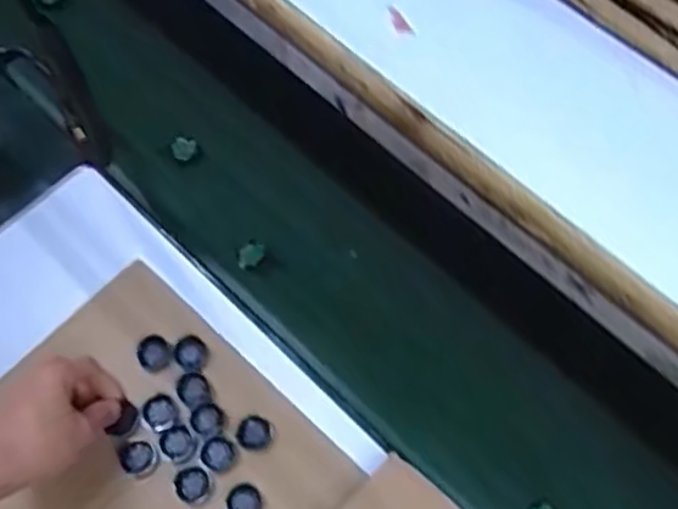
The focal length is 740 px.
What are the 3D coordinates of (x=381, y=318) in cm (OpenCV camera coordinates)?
(4.1, 6.2, 71.2)

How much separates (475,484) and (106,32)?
61.3 centimetres

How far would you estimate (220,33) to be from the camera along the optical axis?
2.552 ft

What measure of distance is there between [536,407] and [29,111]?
0.586 metres

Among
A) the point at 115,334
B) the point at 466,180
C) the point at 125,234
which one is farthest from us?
the point at 125,234

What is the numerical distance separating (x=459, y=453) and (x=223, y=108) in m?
0.427

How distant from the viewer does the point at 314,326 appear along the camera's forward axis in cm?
70.3

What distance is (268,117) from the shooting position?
0.777 metres

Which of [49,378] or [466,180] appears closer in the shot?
[466,180]

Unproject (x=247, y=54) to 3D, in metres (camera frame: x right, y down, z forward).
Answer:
(-0.095, -0.210, 0.772)

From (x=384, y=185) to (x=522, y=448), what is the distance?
0.946 ft

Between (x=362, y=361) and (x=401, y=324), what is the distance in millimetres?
52

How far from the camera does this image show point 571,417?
711 millimetres

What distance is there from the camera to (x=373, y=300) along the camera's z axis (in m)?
0.712

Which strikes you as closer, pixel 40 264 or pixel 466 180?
pixel 466 180

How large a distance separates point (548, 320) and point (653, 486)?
178mm

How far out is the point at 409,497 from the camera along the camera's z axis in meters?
0.585

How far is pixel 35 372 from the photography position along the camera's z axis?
24.08 inches

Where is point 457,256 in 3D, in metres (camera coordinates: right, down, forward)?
(0.114, 0.002, 0.711)

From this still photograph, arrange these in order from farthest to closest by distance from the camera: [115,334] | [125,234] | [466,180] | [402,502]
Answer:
1. [125,234]
2. [115,334]
3. [402,502]
4. [466,180]

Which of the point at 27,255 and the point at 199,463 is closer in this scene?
the point at 199,463

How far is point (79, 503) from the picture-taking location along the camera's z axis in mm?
614

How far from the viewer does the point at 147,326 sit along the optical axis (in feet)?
2.159
